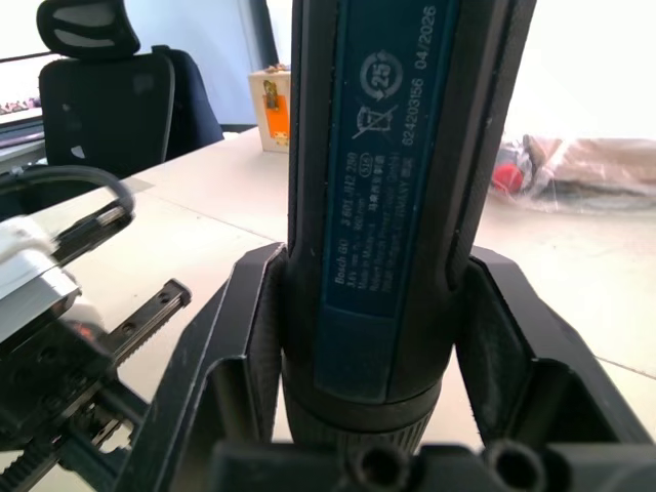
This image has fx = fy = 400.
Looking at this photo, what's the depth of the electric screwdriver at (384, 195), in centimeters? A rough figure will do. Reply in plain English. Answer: The camera is separated from the electric screwdriver at (384, 195) by 6 centimeters.
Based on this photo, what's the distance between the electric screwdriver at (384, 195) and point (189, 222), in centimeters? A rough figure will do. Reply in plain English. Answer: distance from the electric screwdriver at (384, 195) to point (189, 222) is roughly 48 centimeters
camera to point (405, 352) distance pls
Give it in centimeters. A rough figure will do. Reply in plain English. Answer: The depth of point (405, 352) is 8 centimeters.
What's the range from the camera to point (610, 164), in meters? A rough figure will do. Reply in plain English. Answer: The distance between the lens and point (610, 164) is 0.45 meters.
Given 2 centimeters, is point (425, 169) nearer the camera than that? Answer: No.
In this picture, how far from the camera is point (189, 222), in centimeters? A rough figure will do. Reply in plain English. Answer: The z-distance from the camera to point (189, 222) is 51 centimeters.
